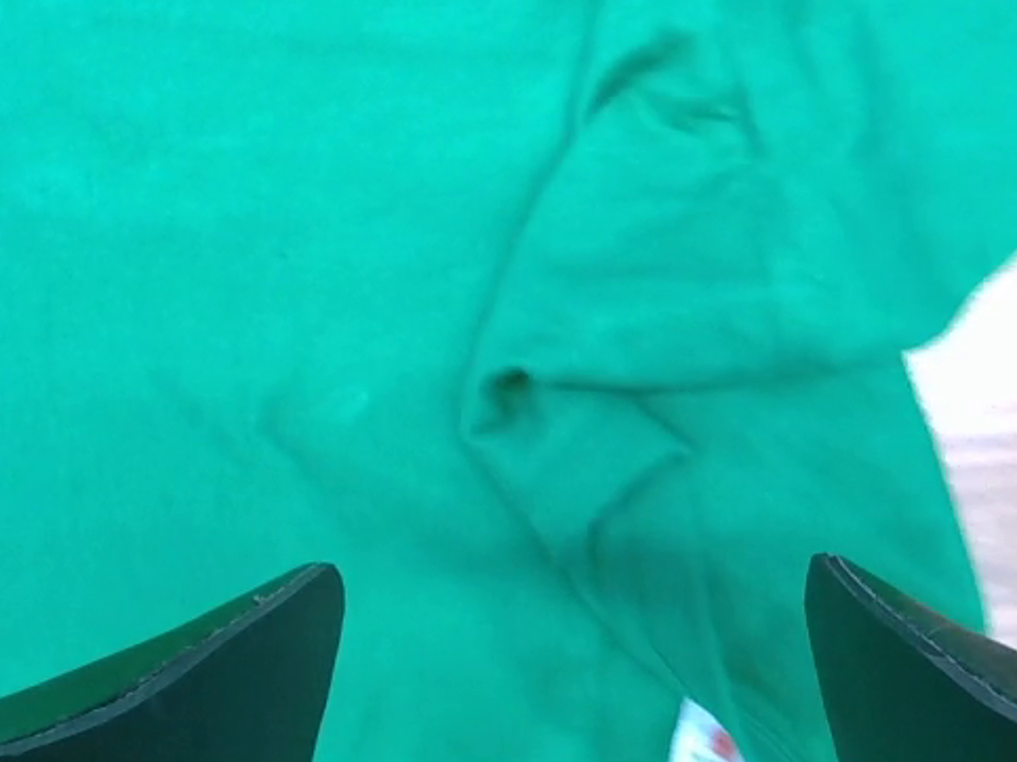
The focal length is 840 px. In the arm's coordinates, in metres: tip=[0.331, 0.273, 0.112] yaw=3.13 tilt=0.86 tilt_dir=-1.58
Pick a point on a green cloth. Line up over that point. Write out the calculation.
Green cloth: at (500, 289)
Going straight down, the gripper lands at: (582, 537)
Error right in the picture ≈ -0.022 m
Error up in the picture ≈ 0.068 m
Picture right, in the arm's axes = (cos(yaw), sin(yaw)) = (cos(3.13), sin(3.13)) = (-1.000, 0.012)
Picture up, in the arm's axes = (-sin(yaw), cos(yaw)) = (-0.012, -1.000)
Move = error right · picture right + error up · picture up = -0.022 · (-1.000, 0.012) + 0.068 · (-0.012, -1.000) = (0.021, -0.068) m
Target = tip + move = (0.331, 0.273) + (0.021, -0.068) = (0.352, 0.205) m
Distance to move = √(0.021² + (-0.068)²) = 0.071 m
Already lined up (within 0.02 m)? 0.071 ≥ 0.02, so no
